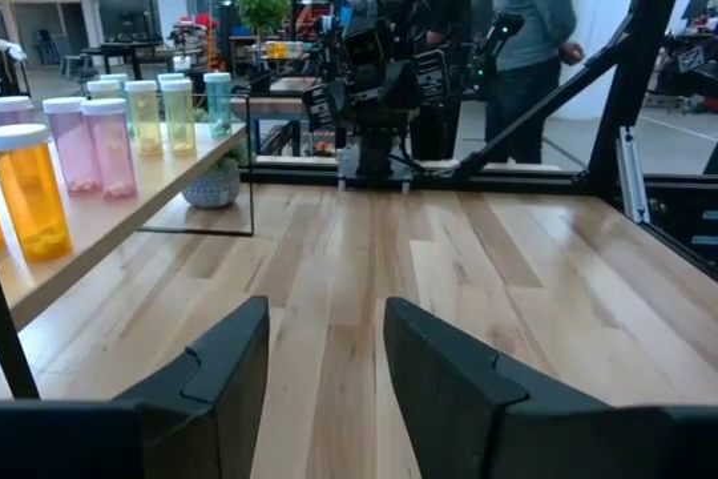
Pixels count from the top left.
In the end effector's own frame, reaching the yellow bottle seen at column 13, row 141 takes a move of 13.0 cm to the left, 3.4 cm up and 8.8 cm forward.
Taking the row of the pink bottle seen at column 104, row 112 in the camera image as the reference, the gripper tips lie below it.
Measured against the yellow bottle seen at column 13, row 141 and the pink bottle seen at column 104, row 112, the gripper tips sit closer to the yellow bottle.
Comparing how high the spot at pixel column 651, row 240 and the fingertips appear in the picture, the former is higher.
